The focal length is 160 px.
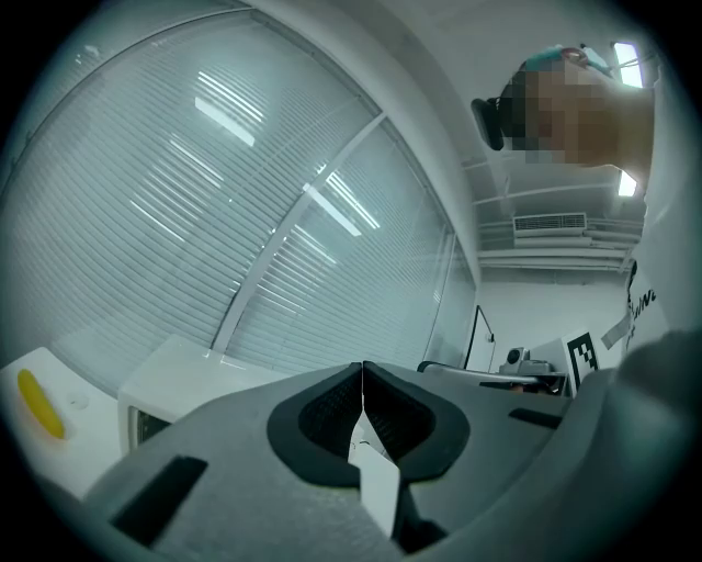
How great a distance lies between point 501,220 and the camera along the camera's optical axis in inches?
68.68

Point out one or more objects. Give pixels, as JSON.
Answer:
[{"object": "food", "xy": [41, 404]}]

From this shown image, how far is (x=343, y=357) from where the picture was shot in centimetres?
59.1

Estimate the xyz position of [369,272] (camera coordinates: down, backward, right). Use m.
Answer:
(-0.034, -0.655, 0.056)

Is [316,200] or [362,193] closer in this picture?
[316,200]

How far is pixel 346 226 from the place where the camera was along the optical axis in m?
0.576

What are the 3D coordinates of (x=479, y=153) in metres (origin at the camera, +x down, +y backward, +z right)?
(-1.413, -1.281, 1.371)

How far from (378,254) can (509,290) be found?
2.065 meters

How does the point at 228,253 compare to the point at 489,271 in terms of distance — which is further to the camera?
the point at 489,271

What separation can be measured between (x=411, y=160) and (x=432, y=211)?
1.170 ft

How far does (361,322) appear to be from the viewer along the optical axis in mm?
638

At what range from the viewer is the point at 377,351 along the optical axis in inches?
27.73

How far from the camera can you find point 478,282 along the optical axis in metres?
1.760

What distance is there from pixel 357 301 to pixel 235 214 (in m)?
0.480

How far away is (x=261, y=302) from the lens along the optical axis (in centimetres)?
41.1

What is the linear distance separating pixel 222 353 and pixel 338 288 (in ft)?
1.304

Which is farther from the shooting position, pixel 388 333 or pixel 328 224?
pixel 388 333

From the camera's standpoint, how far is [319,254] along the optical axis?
0.517 meters
